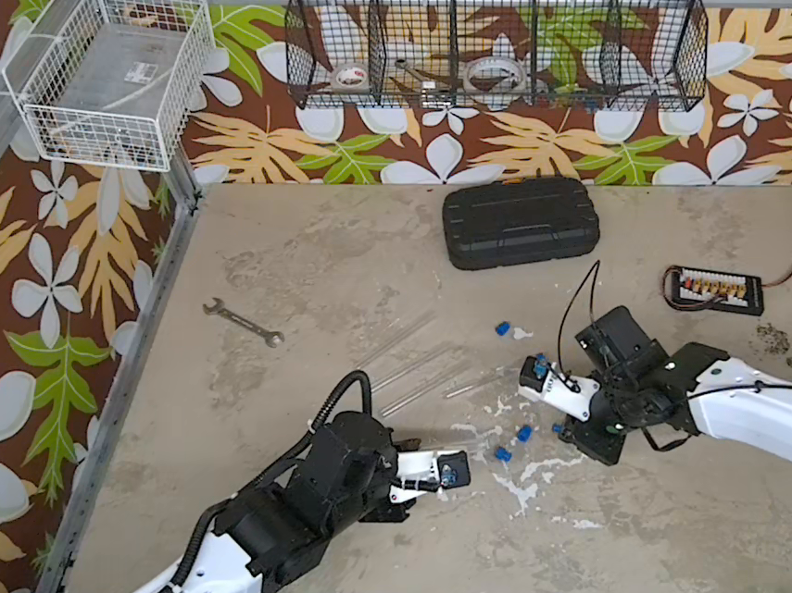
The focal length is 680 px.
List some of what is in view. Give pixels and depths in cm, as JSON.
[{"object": "white wire basket", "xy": [110, 71], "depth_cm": 87.0}, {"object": "black plastic case", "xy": [509, 221], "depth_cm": 110.2}, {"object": "battery charging board with wires", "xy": [686, 286], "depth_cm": 107.9}, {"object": "small steel wrench", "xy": [217, 306], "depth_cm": 107.6}, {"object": "black wire basket", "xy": [411, 34], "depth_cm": 101.8}]
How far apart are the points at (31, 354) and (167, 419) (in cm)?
19.6
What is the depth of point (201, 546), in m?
0.556
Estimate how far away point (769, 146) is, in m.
1.196
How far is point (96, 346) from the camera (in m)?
0.987
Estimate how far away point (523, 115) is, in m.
1.142
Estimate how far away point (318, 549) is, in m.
0.604
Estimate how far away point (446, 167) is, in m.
1.247
